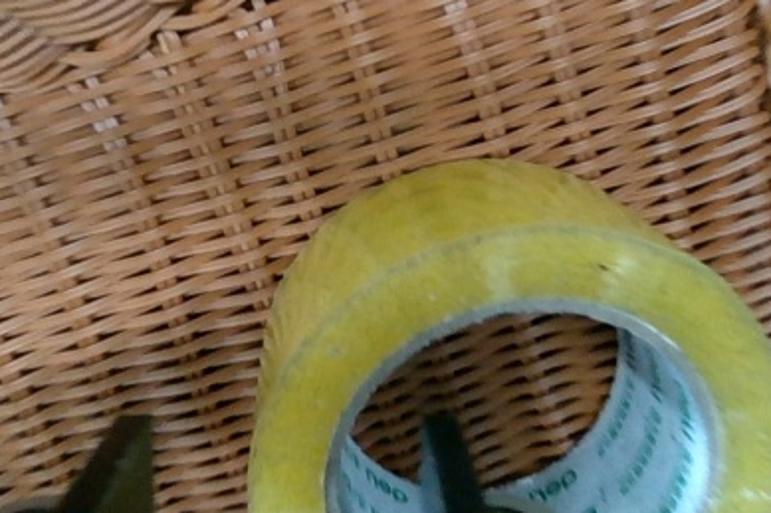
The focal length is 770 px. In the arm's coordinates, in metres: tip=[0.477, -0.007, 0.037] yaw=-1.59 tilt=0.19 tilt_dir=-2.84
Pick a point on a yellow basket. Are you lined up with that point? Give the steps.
Yellow basket: at (42, 84)
Going straight down, the gripper lands at: (284, 453)
Offset right in the image ≈ -0.052 m
Offset up in the image ≈ 0.076 m
Image right, in the arm's axes = (cos(yaw), sin(yaw)) = (cos(-1.59), sin(-1.59)) = (-0.019, -1.000)
Image up, in the arm's axes = (-sin(yaw), cos(yaw)) = (1.000, -0.019)
Move = offset right × image right + offset up × image up = -0.052 × (-0.019, -1.000) + 0.076 × (1.000, -0.019) = (0.077, 0.051) m
Goal = tip + move = (0.477, -0.007) + (0.077, 0.051) = (0.554, 0.044) m
Distance to move = √(0.077² + 0.051²) = 0.092 m
Lined up (within 0.02 m)? 0.092 ≥ 0.02, so no
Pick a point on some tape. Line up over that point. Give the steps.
Tape: at (448, 248)
Going straight down, the gripper lands at: (284, 453)
Offset right in the image ≈ 0.031 m
Offset up in the image ≈ 0.053 m
Image right, in the arm's axes = (cos(yaw), sin(yaw)) = (cos(-1.59), sin(-1.59)) = (-0.019, -1.000)
Image up, in the arm's axes = (-sin(yaw), cos(yaw)) = (1.000, -0.019)
Move = offset right × image right + offset up × image up = 0.031 × (-0.019, -1.000) + 0.053 × (1.000, -0.019) = (0.052, -0.032) m
Goal = tip + move = (0.477, -0.007) + (0.052, -0.032) = (0.529, -0.039) m
Distance to move = √(0.052² + (-0.032)²) = 0.061 m
Lined up already (within 0.02 m)? 0.061 ≥ 0.02, so no
